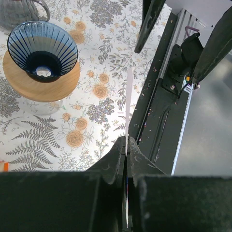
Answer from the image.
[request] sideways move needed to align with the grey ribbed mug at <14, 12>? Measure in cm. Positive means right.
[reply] -25.6
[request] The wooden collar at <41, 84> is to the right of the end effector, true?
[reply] no
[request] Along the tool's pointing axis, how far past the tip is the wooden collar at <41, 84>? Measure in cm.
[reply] 15.6
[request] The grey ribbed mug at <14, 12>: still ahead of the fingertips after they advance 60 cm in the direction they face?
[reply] no
